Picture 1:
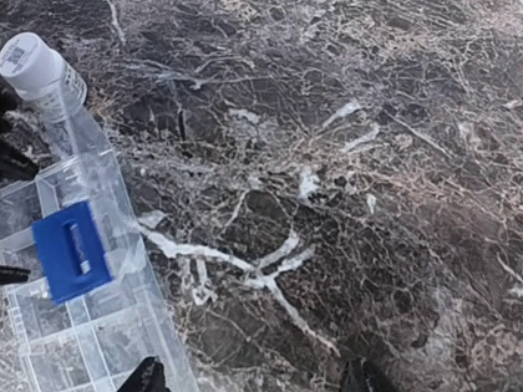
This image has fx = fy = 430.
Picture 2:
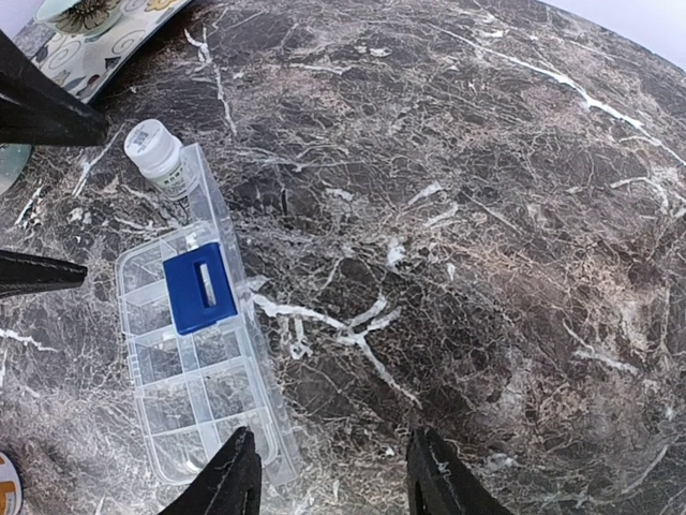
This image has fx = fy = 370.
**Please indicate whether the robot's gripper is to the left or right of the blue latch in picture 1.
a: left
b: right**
b

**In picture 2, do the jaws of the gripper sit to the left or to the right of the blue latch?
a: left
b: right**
b

